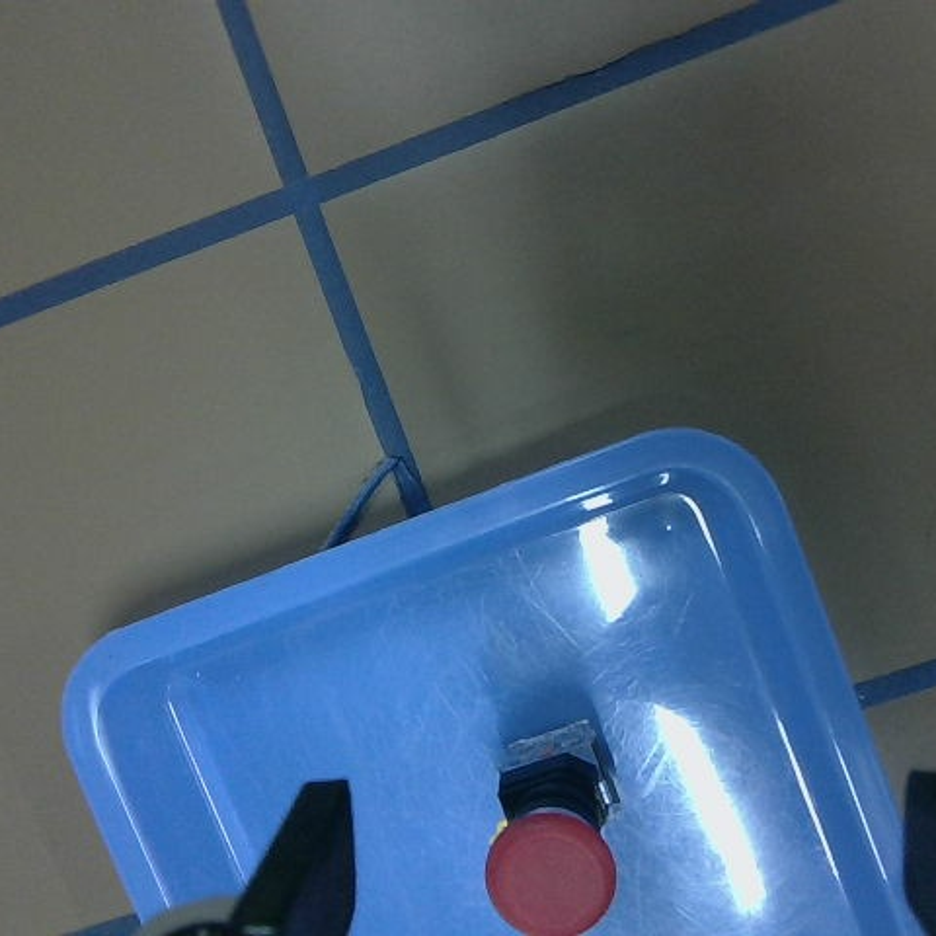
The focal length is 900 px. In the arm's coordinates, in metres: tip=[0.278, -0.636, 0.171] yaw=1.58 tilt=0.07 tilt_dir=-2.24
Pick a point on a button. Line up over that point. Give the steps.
Button: pixel (552, 866)
Where the gripper would land: (616, 601)
Gap right in the picture ≈ -0.020 m
Gap up in the picture ≈ -0.061 m
Picture right, in the arm's axes = (cos(yaw), sin(yaw)) = (cos(1.58), sin(1.58)) = (-0.009, 1.000)
Picture up, in the arm's axes = (-sin(yaw), cos(yaw)) = (-1.000, -0.009)
Move = gap right * picture right + gap up * picture up = -0.020 * (-0.009, 1.000) + (-0.061) * (-1.000, -0.009) = (0.061, -0.019) m
New position = tip + move = (0.278, -0.636) + (0.061, -0.019) = (0.339, -0.655) m
Distance to move = sqrt(0.061^2 + (-0.019)^2) = 0.064 m
Already lined up (within 0.02 m)? 0.064 >= 0.02, so no
